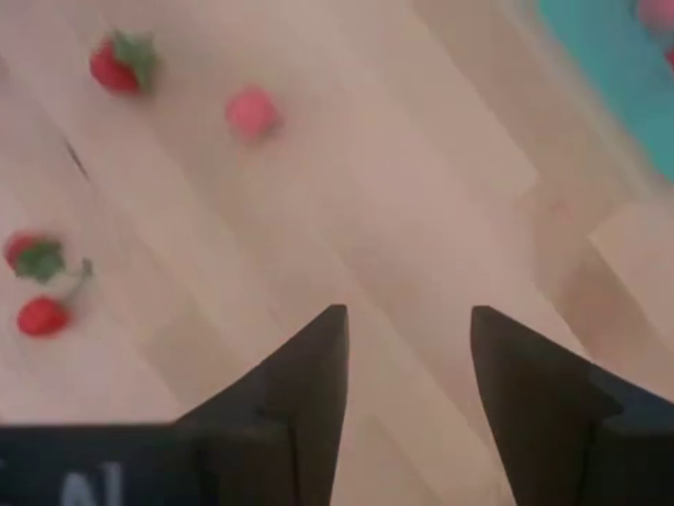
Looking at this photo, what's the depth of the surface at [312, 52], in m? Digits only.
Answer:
0.308
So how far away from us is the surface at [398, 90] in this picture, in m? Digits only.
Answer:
0.305
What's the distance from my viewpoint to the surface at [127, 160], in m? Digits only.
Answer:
0.313
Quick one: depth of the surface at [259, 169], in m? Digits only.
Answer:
0.308
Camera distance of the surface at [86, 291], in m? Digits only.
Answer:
0.312
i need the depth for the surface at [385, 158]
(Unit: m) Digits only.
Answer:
0.304
